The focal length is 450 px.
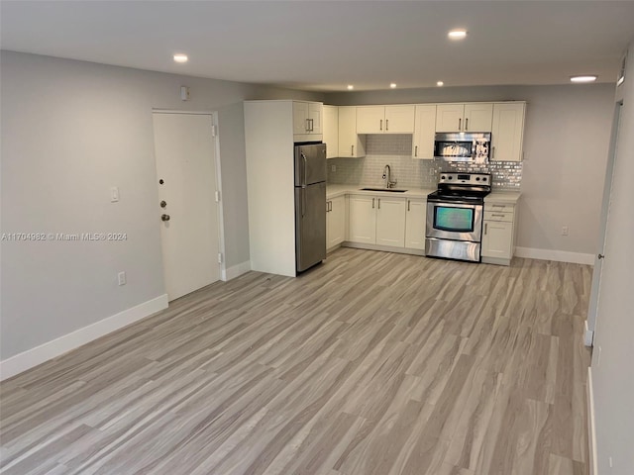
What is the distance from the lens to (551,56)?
354 centimetres

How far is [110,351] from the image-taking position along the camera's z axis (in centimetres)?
387

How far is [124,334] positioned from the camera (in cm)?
419

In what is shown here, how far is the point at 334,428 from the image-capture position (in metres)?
2.85

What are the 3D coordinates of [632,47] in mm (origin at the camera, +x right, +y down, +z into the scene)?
(1951, -1173, 2764)

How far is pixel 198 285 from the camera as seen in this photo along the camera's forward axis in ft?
17.7

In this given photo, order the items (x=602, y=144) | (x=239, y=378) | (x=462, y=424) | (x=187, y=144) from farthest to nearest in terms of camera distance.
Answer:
(x=602, y=144) → (x=187, y=144) → (x=239, y=378) → (x=462, y=424)

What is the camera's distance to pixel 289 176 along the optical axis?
5.58m

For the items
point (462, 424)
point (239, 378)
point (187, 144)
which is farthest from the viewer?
point (187, 144)

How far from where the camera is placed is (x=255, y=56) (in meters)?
3.49

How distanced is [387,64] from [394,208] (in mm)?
3116

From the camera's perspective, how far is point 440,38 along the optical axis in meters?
2.77

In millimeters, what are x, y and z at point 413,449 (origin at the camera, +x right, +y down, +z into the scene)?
(573, 1260, 2650)

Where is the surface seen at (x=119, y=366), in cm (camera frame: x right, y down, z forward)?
(-160, 105, 362)

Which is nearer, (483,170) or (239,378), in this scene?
(239,378)

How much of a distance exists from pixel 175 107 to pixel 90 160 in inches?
46.3

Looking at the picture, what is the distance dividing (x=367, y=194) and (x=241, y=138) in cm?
223

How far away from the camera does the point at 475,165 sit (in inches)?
267

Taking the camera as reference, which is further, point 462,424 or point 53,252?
point 53,252

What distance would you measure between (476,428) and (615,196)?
1.77 meters

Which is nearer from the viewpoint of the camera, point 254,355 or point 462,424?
point 462,424

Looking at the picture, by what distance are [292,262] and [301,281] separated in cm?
29

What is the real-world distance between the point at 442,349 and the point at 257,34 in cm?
289
